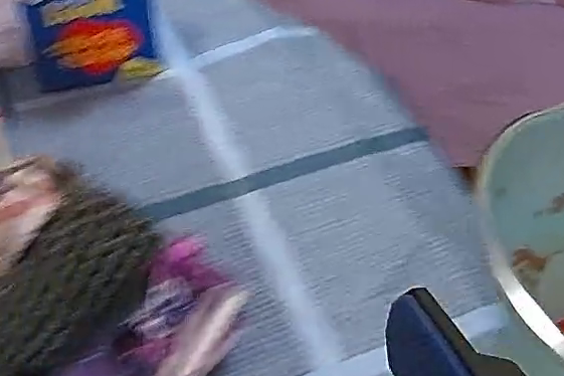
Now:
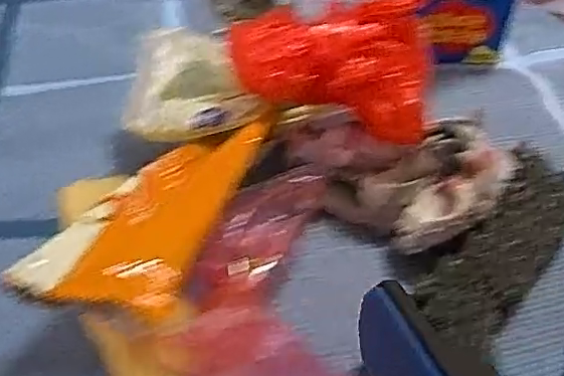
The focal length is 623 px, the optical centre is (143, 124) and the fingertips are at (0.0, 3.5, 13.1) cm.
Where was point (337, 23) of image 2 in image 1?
out of view
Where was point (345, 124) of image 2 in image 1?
out of view
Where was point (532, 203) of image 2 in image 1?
[68, 252]
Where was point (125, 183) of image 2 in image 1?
out of view
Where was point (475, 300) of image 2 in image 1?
out of view
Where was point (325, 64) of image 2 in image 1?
out of view
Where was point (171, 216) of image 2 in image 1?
out of view
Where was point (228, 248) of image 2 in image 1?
out of view
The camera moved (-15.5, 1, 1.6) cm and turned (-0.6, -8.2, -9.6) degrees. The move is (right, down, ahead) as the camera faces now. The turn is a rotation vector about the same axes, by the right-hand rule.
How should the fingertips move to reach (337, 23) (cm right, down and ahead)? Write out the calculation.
Match in image 1: out of view, so can't triangulate
Depth by eye ≈ 24.0 cm
Right of the camera ≈ 7.8 cm
Down from the camera ≈ -4.0 cm
From the fingertips = (right, down, depth) - fingertips = (7.8, -4.0, 24.0) - (0.0, 3.5, 13.1) = (7.8, -7.5, 10.9) cm
If I closed now, would that point be between the fingertips? no
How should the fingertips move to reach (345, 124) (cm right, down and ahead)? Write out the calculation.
Match in image 1: out of view, so can't triangulate
Depth by eye ≈ 24.6 cm
Right of the camera ≈ 8.3 cm
Down from the camera ≈ 0.0 cm
From the fingertips = (right, down, depth) - fingertips = (8.3, 0.0, 24.6) - (0.0, 3.5, 13.1) = (8.3, -3.5, 11.5) cm
If I closed now, would that point be between the fingertips? no
